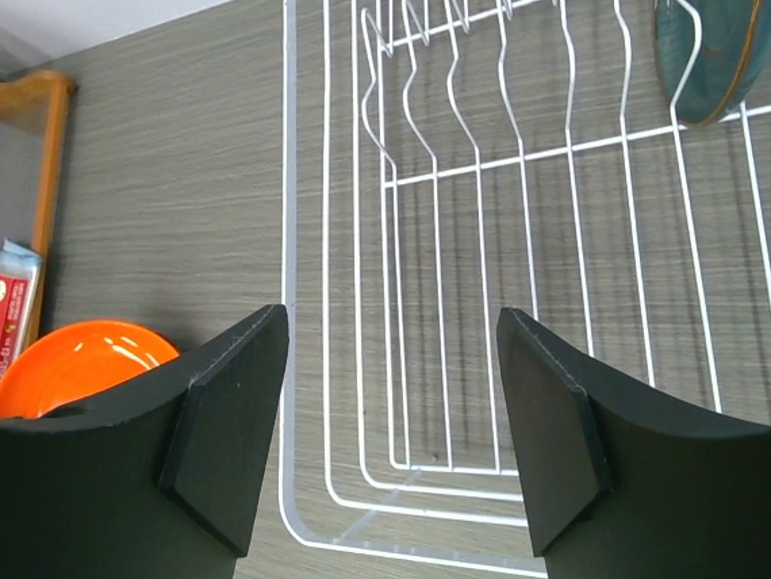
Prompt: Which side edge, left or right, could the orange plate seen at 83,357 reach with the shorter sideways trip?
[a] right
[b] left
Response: b

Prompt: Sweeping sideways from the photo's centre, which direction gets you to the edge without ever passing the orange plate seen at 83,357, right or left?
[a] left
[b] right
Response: b

